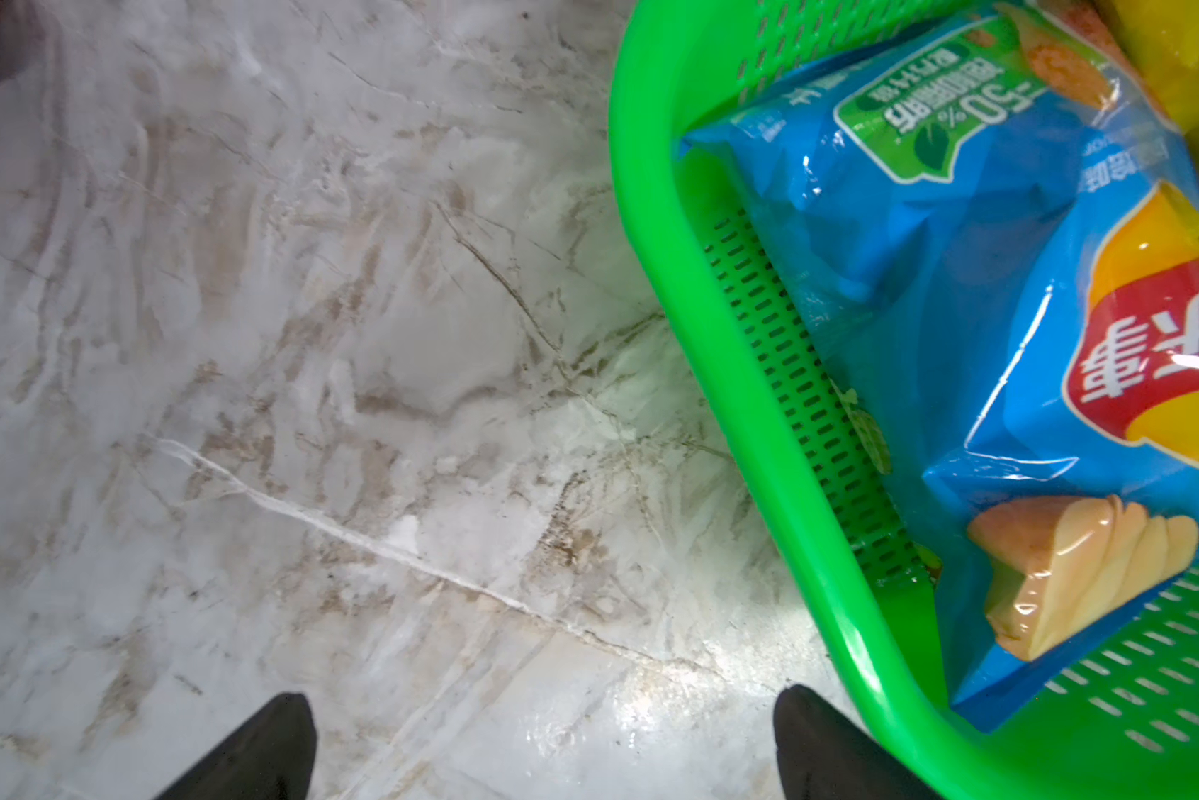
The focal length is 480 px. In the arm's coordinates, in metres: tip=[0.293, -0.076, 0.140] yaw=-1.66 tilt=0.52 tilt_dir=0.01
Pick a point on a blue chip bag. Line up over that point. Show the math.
Blue chip bag: pixel (968, 181)
Going straight down, the gripper lands at: (559, 566)
Offset right in the image ≈ 0.114 m
Offset up in the image ≈ 0.117 m
Image right, in the arm's axes = (cos(yaw), sin(yaw)) = (cos(-1.66), sin(-1.66)) = (-0.089, -0.996)
Image up, in the arm's axes = (-sin(yaw), cos(yaw)) = (0.996, -0.089)
Move = offset right × image right + offset up × image up = 0.114 × (-0.089, -0.996) + 0.117 × (0.996, -0.089) = (0.106, -0.124) m
Goal = tip + move = (0.293, -0.076) + (0.106, -0.124) = (0.399, -0.200) m
Length of the move = √(0.106² + (-0.124)²) = 0.163 m
Lined up to begin with (within 0.02 m)? 0.163 ≥ 0.02, so no
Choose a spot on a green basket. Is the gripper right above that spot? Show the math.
Green basket: pixel (1105, 769)
Going straight down, the gripper lands at: (559, 566)
Offset right in the image ≈ 0.158 m
Offset up in the image ≈ -0.037 m
Image right, in the arm's axes = (cos(yaw), sin(yaw)) = (cos(-1.66), sin(-1.66)) = (-0.089, -0.996)
Image up, in the arm's axes = (-sin(yaw), cos(yaw)) = (0.996, -0.089)
Move = offset right × image right + offset up × image up = 0.158 × (-0.089, -0.996) + (-0.037) × (0.996, -0.089) = (-0.051, -0.154) m
Goal = tip + move = (0.293, -0.076) + (-0.051, -0.154) = (0.242, -0.230) m
Length of the move = √((-0.051)² + (-0.154)²) = 0.162 m
Lined up (within 0.02 m)? 0.162 ≥ 0.02, so no
